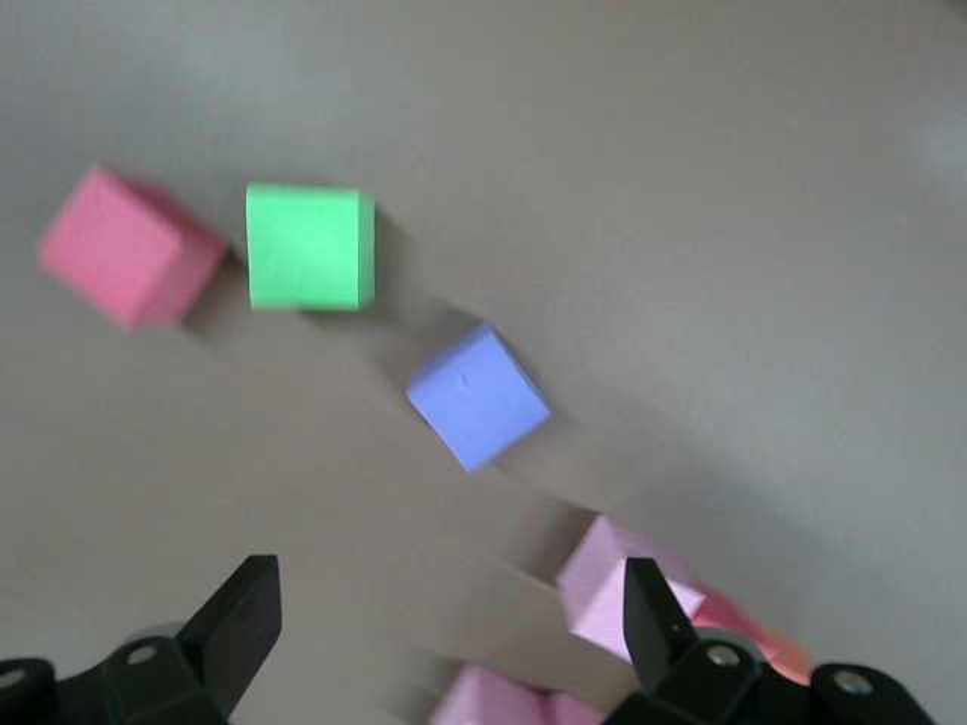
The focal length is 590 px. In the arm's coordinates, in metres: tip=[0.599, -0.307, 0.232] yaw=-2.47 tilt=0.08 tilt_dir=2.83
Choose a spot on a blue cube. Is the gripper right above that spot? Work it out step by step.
Blue cube: pixel (475, 396)
Where the gripper would land: (457, 430)
Error right in the picture ≈ 0.011 m
Error up in the picture ≈ 0.020 m
Picture right, in the arm's axes = (cos(yaw), sin(yaw)) = (cos(-2.47), sin(-2.47)) = (-0.783, -0.622)
Picture up, in the arm's axes = (-sin(yaw), cos(yaw)) = (0.622, -0.783)
Move = error right × picture right + error up × picture up = 0.011 × (-0.783, -0.622) + 0.020 × (0.622, -0.783) = (0.004, -0.023) m
Target = tip + move = (0.599, -0.307) + (0.004, -0.023) = (0.603, -0.330) m
Distance to move = √(0.004² + (-0.023)²) = 0.023 m
Lined up (within 0.02 m)? 0.023 ≥ 0.02, so no
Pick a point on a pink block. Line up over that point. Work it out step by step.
Pink block: pixel (123, 242)
Where the gripper would land: (457, 430)
Error right in the picture ≈ -0.178 m
Error up in the picture ≈ 0.110 m
Picture right, in the arm's axes = (cos(yaw), sin(yaw)) = (cos(-2.47), sin(-2.47)) = (-0.783, -0.622)
Picture up, in the arm's axes = (-sin(yaw), cos(yaw)) = (0.622, -0.783)
Move = error right × picture right + error up × picture up = -0.178 × (-0.783, -0.622) + 0.110 × (0.622, -0.783) = (0.208, 0.025) m
Target = tip + move = (0.599, -0.307) + (0.208, 0.025) = (0.807, -0.282) m
Distance to move = √(0.208² + 0.025²) = 0.209 m
Already lined up (within 0.02 m)? 0.209 ≥ 0.02, so no
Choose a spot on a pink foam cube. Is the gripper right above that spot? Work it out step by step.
Pink foam cube: pixel (481, 698)
Where the gripper would land: (457, 430)
Error right in the picture ≈ 0.011 m
Error up in the picture ≈ -0.200 m
Picture right, in the arm's axes = (cos(yaw), sin(yaw)) = (cos(-2.47), sin(-2.47)) = (-0.783, -0.622)
Picture up, in the arm's axes = (-sin(yaw), cos(yaw)) = (0.622, -0.783)
Move = error right × picture right + error up × picture up = 0.011 × (-0.783, -0.622) + (-0.200) × (0.622, -0.783) = (-0.133, 0.150) m
Target = tip + move = (0.599, -0.307) + (-0.133, 0.150) = (0.466, -0.157) m
Distance to move = √((-0.133)² + 0.150²) = 0.200 m
Lined up (within 0.02 m)? 0.200 ≥ 0.02, so no
